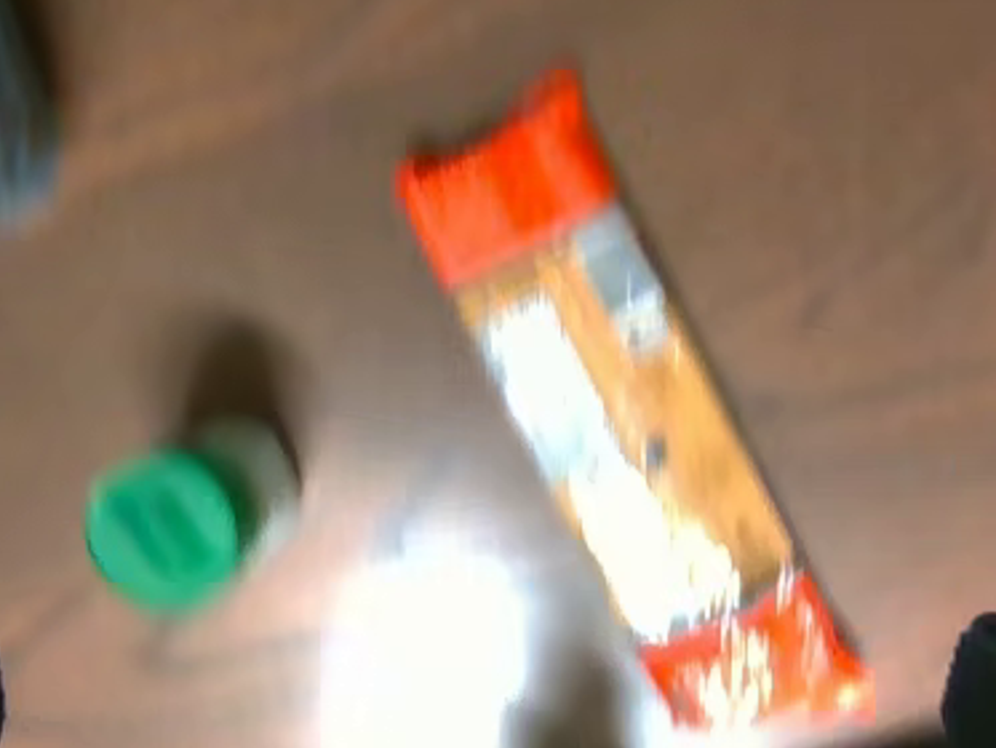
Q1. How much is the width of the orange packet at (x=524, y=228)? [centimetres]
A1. Approx. 8.5 cm

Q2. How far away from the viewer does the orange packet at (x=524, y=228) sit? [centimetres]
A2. Approx. 37.5 cm

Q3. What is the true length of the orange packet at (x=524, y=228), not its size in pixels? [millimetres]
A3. Approx. 292 mm

